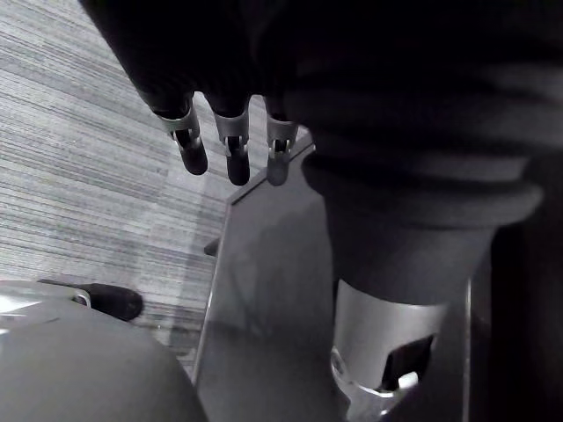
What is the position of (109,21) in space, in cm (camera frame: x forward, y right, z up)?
(6.5, -4.4, 4.9)

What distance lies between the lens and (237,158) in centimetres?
18.9

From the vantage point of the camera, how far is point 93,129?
0.52 metres

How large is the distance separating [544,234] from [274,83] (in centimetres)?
8.3

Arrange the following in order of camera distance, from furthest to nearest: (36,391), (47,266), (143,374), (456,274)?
(47,266) → (143,374) → (36,391) → (456,274)

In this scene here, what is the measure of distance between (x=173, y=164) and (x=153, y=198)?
8.4 cm

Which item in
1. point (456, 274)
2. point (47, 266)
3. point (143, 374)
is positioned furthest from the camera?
point (47, 266)

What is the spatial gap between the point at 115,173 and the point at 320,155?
58.5 cm

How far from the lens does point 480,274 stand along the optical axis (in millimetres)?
86

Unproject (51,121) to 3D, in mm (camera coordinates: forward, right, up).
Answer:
(496, -445, 181)

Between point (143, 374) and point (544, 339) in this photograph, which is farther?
point (143, 374)

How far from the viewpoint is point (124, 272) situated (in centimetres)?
51.4

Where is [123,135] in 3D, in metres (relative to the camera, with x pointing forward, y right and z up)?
(0.538, -0.335, 0.167)

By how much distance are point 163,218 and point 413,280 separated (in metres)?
0.57

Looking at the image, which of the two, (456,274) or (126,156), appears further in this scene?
(126,156)

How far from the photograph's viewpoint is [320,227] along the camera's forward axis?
18.9 cm

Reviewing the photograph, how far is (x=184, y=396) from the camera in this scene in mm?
112

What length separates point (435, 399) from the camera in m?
0.09

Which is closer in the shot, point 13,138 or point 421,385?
point 421,385

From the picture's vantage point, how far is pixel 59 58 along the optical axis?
19.73 inches

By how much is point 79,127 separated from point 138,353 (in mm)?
569

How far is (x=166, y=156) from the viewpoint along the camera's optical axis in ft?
1.86

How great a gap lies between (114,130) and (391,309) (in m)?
0.63
